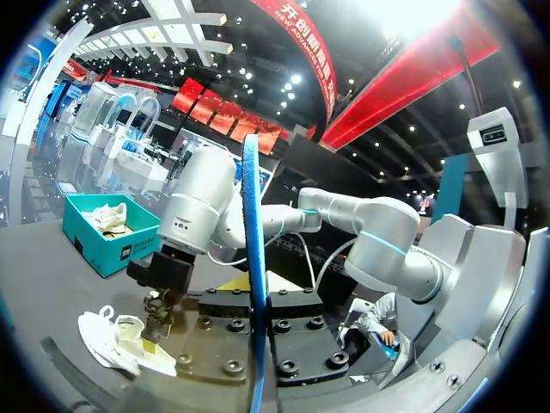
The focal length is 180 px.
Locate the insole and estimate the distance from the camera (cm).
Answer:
(251,259), 8.3 cm

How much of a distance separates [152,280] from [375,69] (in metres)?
4.518

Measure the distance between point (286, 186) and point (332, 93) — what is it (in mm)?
3098

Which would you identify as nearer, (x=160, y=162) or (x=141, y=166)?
(x=141, y=166)

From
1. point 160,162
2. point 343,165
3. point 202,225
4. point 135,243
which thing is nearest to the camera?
point 202,225

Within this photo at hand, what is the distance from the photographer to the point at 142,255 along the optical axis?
566 millimetres

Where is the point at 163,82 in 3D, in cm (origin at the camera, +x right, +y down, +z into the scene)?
(-404.6, -476.4, 491.5)

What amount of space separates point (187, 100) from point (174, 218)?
668.9 cm

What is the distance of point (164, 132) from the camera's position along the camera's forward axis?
496.4cm

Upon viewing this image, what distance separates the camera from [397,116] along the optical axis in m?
3.392

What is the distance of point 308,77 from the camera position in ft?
12.026

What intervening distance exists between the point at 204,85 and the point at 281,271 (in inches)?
252.79

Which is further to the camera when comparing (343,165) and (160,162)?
(160,162)

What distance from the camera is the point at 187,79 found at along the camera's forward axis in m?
5.070

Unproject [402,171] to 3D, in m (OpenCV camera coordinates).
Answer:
(4.774, -1.227, 5.133)

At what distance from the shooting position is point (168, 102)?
5.050 m

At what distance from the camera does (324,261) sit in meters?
2.451

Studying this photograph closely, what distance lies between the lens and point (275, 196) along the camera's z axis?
2503 millimetres
